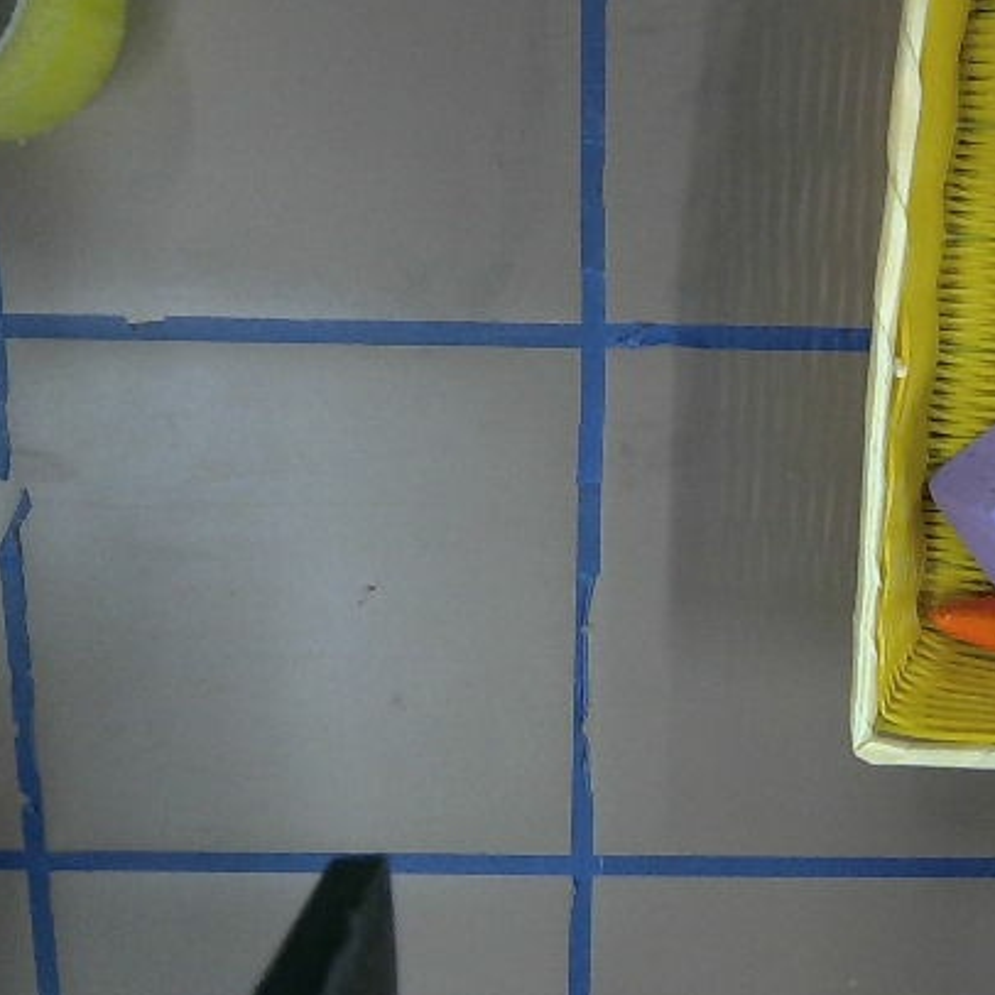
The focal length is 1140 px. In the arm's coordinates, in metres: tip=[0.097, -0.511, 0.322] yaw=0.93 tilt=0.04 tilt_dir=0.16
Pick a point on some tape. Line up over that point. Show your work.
Tape: at (50, 60)
Where the gripper would land: (659, 499)
Gap right in the picture ≈ -0.222 m
Gap up in the picture ≈ 0.179 m
Picture right, in the arm's axes = (cos(yaw), sin(yaw)) = (cos(0.93), sin(0.93)) = (0.598, 0.802)
Picture up, in the arm's axes = (-sin(yaw), cos(yaw)) = (-0.802, 0.598)
Move = gap right × picture right + gap up × picture up = -0.222 × (0.598, 0.802) + 0.179 × (-0.802, 0.598) = (-0.276, -0.071) m
Goal = tip + move = (0.097, -0.511) + (-0.276, -0.071) = (-0.179, -0.582) m
Distance to move = √((-0.276)² + (-0.071)²) = 0.285 m
Lined up already (within 0.02 m)? 0.285 ≥ 0.02, so no
